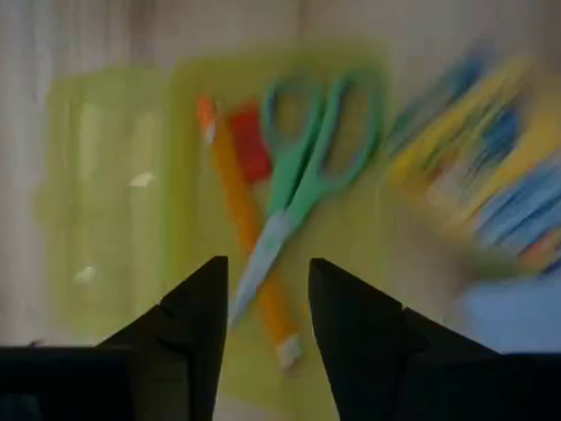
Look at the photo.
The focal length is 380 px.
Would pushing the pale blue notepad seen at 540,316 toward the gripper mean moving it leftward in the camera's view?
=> Yes.
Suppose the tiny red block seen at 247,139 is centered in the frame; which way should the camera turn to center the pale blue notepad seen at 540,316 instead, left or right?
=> Right.
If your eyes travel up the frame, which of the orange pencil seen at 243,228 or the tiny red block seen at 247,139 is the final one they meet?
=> The tiny red block.
